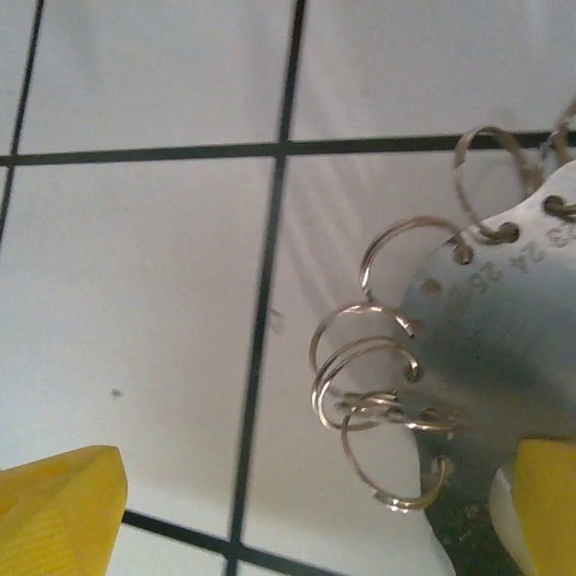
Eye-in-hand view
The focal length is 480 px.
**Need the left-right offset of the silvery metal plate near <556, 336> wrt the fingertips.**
46 mm right

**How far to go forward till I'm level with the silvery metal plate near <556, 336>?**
around 10 mm

